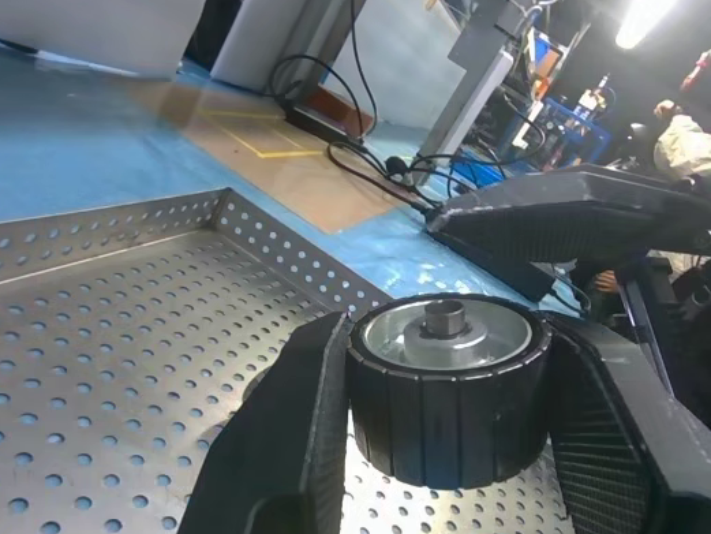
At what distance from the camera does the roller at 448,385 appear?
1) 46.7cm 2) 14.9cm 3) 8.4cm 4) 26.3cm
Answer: 3
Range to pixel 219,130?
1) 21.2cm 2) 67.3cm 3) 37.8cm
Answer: 2
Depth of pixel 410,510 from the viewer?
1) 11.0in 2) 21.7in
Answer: 1
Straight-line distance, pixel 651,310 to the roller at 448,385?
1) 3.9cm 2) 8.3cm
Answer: 2
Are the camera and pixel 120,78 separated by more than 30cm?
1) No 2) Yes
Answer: 2
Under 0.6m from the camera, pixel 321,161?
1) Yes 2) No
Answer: 2
